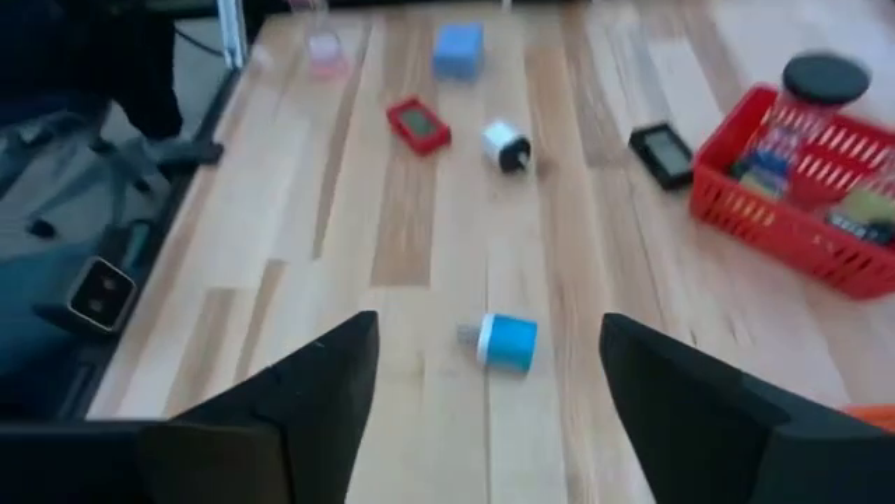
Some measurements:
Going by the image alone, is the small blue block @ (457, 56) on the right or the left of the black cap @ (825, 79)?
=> left
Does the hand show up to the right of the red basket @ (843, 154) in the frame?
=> No.
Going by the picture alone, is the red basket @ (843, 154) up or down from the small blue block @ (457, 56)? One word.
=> down
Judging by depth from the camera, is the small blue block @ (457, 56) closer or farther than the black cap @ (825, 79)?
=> farther
